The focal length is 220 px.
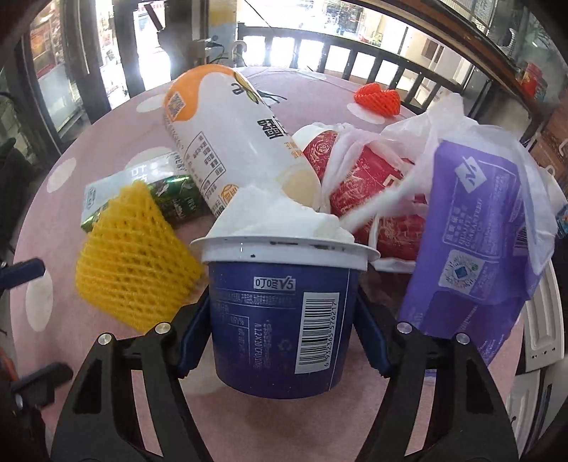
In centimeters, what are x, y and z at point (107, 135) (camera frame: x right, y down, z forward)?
(-28.1, -15.0, 23.6)

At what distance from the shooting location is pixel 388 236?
118 millimetres

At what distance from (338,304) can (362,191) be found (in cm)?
7.3

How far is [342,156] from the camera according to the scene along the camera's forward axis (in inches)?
5.10

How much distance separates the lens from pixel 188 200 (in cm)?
14.9

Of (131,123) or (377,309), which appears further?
(131,123)

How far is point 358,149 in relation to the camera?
0.13 metres

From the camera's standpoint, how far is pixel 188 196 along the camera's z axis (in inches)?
5.79

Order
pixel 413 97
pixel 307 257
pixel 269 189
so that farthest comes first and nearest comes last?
pixel 413 97, pixel 269 189, pixel 307 257

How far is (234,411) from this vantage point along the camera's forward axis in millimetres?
105

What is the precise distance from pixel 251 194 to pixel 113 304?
11.3cm

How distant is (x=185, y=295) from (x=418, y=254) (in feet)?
0.47

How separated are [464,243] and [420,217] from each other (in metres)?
0.03

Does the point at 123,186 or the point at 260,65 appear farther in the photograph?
the point at 260,65

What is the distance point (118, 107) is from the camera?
0.939 feet

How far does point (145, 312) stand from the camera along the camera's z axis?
0.363ft

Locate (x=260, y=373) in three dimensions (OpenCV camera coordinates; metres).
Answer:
(-0.009, 0.054, 0.070)

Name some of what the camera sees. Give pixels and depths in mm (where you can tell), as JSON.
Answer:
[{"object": "purple pack", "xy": [472, 231], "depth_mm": 79}, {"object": "red packet", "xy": [369, 185], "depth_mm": 124}, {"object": "blue yogurt cup", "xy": [280, 320], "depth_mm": 72}, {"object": "red foam net", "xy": [376, 98]}]
